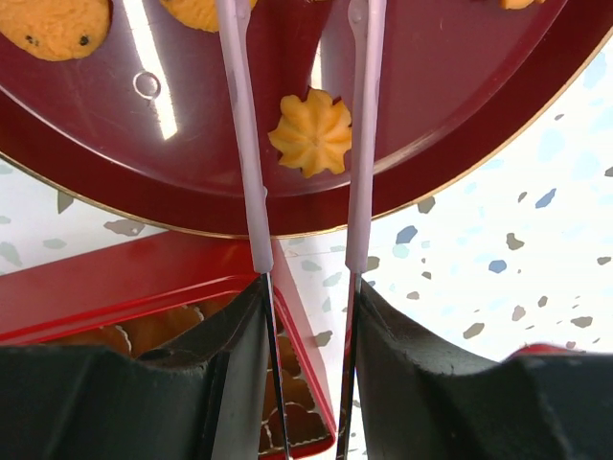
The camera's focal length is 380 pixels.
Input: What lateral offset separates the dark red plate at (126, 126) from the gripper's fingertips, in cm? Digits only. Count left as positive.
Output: 8.5
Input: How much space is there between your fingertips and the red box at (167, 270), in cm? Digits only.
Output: 8.0
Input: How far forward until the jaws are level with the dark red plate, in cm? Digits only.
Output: 6.8
